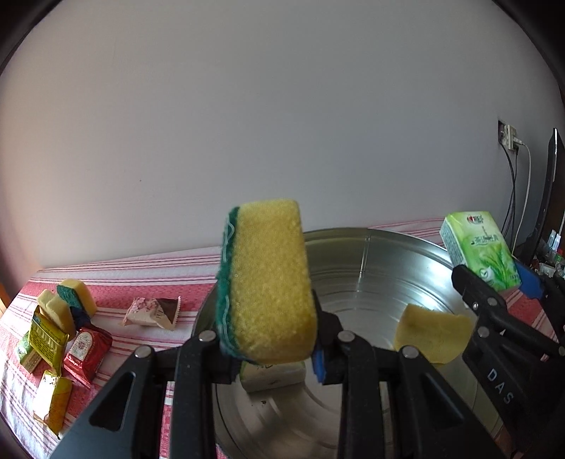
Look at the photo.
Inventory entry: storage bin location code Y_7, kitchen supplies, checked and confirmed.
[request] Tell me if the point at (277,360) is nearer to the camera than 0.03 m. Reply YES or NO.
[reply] NO
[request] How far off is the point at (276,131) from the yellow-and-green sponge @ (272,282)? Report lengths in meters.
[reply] around 0.276 m
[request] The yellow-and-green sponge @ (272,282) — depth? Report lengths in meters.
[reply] around 0.072 m
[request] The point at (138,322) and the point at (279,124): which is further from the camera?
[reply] the point at (279,124)
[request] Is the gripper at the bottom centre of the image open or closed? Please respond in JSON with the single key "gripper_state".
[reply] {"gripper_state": "closed"}
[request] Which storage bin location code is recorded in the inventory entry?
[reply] The recorded storage bin location code is Y_7.
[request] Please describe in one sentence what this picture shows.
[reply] The picture shows a robot's gripper above a table with a striped cloth, on which there are a large round metal pan and several small wrapped items, with sponges also in view.
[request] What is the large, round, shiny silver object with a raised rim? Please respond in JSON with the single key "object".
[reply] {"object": "metal pan"}
